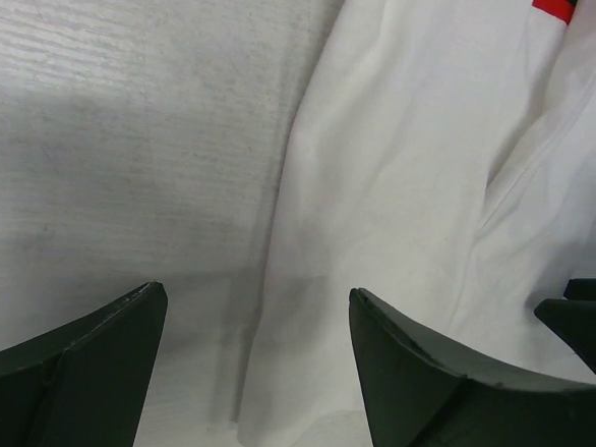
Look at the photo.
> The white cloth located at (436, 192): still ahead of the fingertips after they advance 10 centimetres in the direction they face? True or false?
false
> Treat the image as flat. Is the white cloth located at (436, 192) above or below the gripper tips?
above
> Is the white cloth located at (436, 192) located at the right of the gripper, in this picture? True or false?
true
